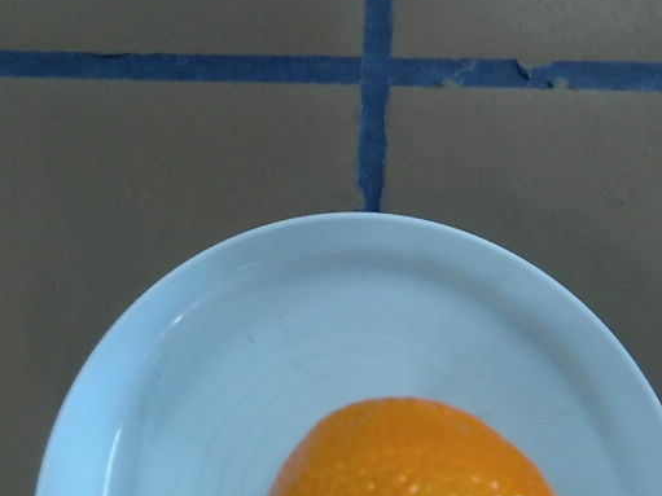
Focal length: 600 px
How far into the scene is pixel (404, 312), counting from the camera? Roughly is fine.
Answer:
Looks like 19 cm.
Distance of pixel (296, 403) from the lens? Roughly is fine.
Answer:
The depth is 19 cm.
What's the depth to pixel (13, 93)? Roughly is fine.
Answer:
Estimated at 21 cm.
